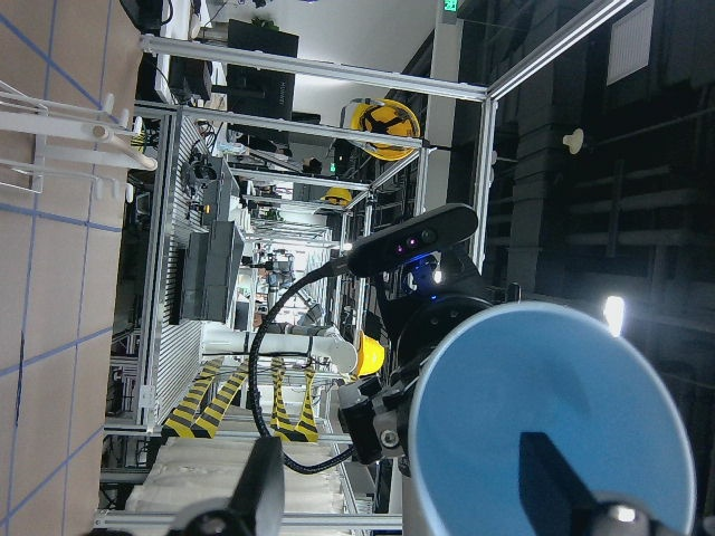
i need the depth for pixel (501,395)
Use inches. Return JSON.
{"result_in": 7.4}
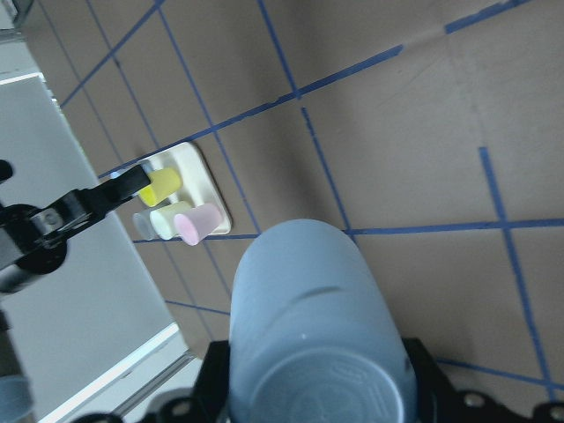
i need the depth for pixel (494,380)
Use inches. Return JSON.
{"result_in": 24.1}
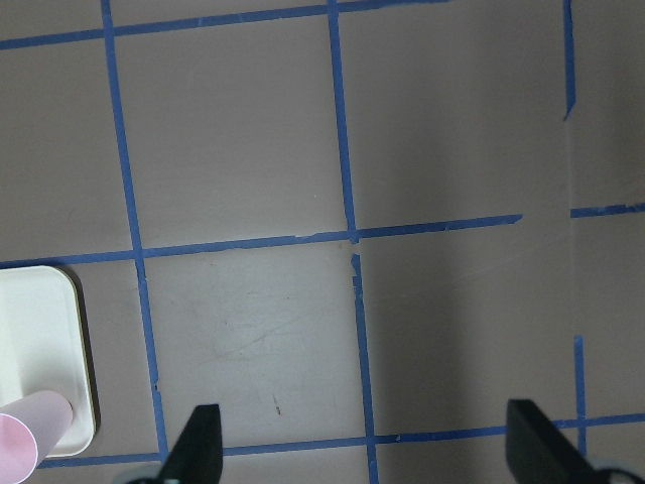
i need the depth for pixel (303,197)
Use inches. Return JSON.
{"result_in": 20.2}
